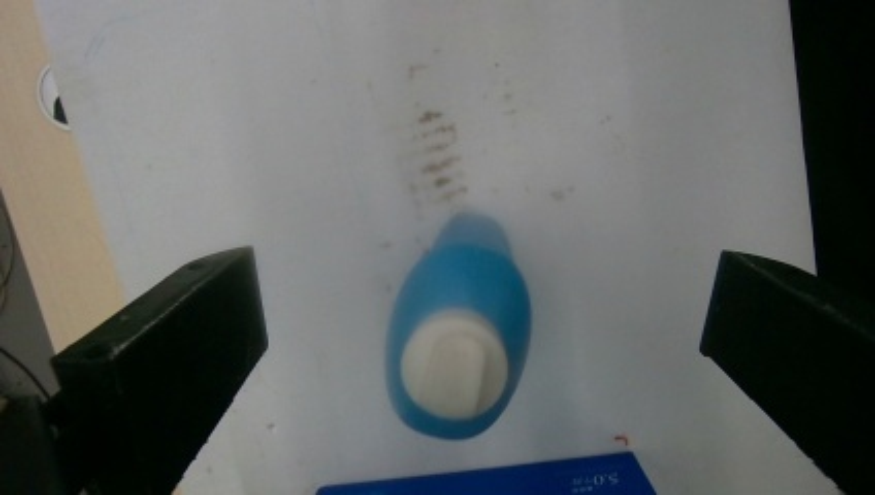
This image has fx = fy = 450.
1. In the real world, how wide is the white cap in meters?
0.032 m
